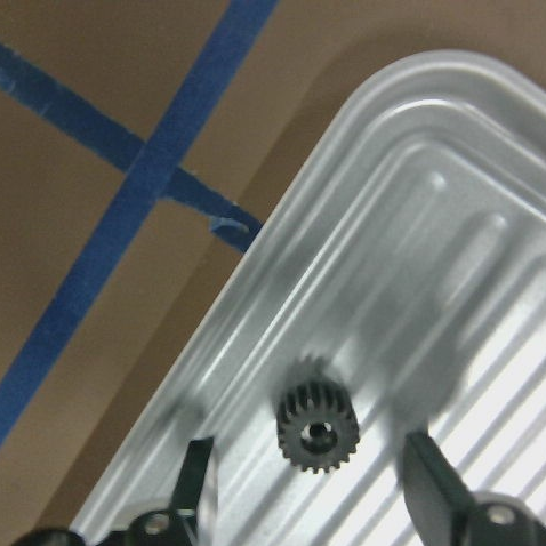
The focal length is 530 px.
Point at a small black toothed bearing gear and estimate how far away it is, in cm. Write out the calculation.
Pixel: (316, 417)
Edge pixels: (301, 384), (329, 468)
Apparent size = √((329 − 301)² + (468 − 384)²) = 89 px
Actual size ≈ 2.3 cm
Distance = focal length × actual size ÷ apparent size = 530 × 2.3 ÷ 89 = 13.7 cm
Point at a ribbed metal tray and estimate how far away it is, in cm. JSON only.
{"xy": [443, 254], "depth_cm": 14.1}
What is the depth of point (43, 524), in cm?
16.1
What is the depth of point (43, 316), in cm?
14.8
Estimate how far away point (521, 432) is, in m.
0.151
